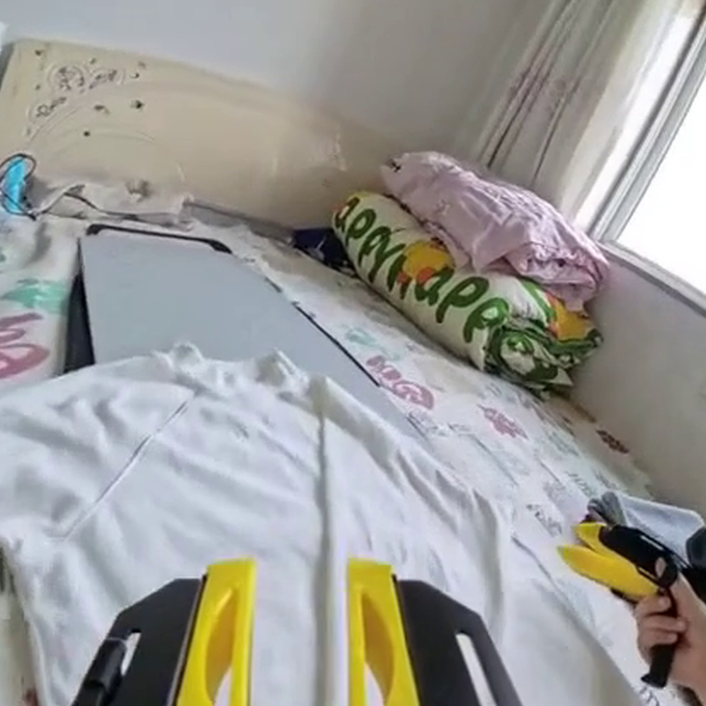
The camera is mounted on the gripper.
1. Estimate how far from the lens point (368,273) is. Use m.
2.73 meters
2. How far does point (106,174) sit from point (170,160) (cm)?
38 centimeters
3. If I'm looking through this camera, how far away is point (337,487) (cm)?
73 centimeters
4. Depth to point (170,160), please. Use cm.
280 centimeters
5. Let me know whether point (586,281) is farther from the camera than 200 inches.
No
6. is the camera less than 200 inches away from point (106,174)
Yes
